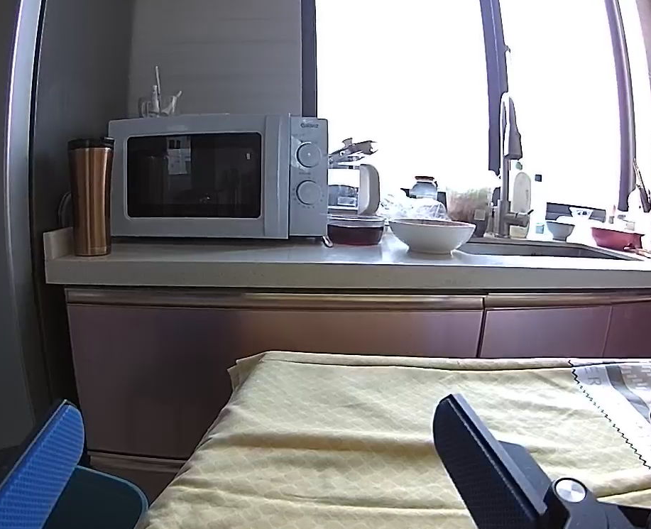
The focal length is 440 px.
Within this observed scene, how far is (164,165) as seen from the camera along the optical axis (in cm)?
80.2

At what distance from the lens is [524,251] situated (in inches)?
45.22

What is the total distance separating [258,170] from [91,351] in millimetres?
451

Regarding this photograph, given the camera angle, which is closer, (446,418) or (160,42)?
(446,418)

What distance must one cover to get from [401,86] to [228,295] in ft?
3.288

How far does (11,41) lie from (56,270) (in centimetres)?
38.4

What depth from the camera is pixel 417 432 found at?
345 millimetres

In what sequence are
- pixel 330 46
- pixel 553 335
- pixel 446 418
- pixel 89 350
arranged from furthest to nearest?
pixel 330 46
pixel 553 335
pixel 89 350
pixel 446 418

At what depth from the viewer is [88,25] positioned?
0.727 metres

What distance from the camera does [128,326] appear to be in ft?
2.127

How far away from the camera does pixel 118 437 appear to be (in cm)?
68.0

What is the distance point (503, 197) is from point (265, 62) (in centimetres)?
79.7

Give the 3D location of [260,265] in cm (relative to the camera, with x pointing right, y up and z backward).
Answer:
(-9.9, -0.1, -66.5)

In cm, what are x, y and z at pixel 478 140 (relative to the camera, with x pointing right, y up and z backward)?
(53.7, 42.0, -139.0)

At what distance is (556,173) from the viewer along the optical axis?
146.2 cm

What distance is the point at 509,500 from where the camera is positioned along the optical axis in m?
0.072

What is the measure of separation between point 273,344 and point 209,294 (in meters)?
0.131

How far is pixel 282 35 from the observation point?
1143 millimetres

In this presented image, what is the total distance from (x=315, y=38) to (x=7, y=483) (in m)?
1.412

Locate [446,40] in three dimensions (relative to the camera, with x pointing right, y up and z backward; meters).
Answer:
(0.443, 0.770, -1.326)

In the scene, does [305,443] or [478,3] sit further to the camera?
[478,3]

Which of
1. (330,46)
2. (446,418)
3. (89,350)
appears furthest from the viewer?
(330,46)

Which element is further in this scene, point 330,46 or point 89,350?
point 330,46
